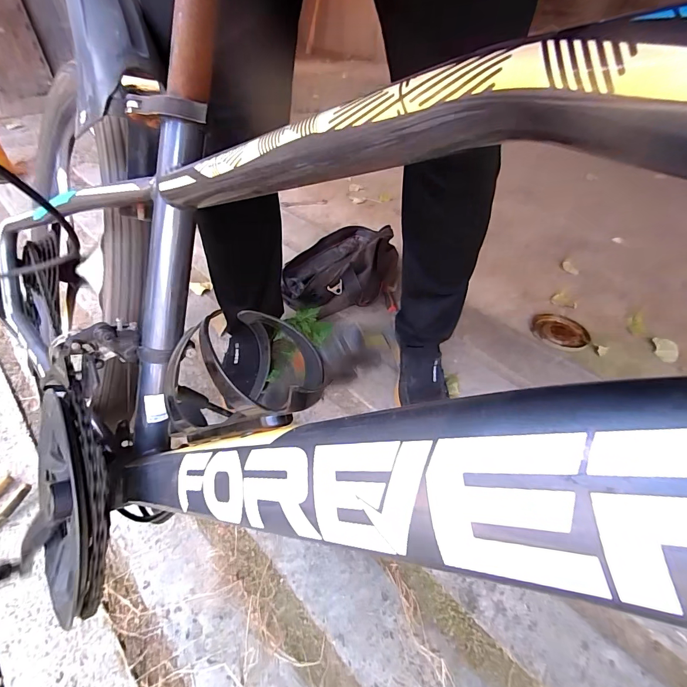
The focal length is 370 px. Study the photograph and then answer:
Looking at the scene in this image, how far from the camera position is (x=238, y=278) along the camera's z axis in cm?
62.2

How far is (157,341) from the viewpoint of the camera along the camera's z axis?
29.5cm

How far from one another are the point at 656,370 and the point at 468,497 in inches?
39.50

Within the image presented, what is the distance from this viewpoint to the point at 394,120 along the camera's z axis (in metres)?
0.124

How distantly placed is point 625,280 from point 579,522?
127.8cm

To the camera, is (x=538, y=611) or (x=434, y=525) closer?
(x=434, y=525)

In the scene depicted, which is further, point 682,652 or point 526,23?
point 682,652

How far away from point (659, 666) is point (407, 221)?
65.0cm

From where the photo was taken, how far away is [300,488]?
0.159 metres

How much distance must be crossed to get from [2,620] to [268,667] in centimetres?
34.9

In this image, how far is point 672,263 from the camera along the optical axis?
43.52 inches

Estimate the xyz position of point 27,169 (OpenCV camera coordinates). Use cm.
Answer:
(-129.4, -71.5, 143.9)

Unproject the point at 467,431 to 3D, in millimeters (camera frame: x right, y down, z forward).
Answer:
(37, 26, 117)

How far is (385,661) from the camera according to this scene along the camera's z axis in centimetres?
46.5

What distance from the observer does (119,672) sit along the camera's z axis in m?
0.443

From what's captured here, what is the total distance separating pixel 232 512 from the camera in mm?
195

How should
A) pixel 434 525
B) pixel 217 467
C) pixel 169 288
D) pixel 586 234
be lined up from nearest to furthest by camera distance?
pixel 434 525 → pixel 217 467 → pixel 169 288 → pixel 586 234

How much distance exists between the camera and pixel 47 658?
44.4 cm

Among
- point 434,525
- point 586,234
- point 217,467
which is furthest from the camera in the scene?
point 586,234

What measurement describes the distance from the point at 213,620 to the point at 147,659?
0.082 meters

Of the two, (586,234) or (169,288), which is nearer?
(169,288)

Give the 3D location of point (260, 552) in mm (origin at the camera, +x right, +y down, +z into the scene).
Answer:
(-122, 301, 544)

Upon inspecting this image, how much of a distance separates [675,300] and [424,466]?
1283mm
